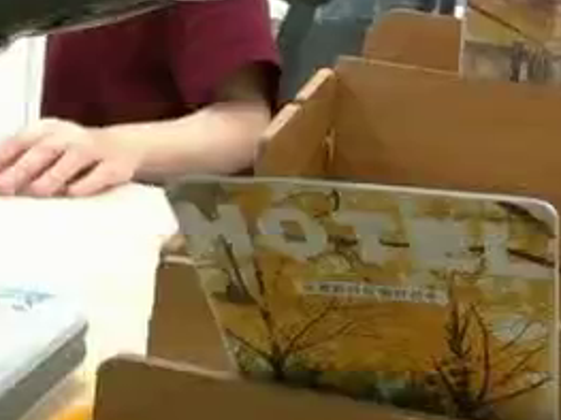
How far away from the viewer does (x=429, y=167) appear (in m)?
0.230

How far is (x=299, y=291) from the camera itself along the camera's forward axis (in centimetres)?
12.3

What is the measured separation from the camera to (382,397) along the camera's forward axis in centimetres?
13.4

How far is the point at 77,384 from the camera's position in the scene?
0.954 feet

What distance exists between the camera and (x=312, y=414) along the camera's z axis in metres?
0.132

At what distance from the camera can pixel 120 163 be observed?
0.670 m

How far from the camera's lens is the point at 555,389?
0.397 ft

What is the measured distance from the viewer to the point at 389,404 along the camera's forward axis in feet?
0.442
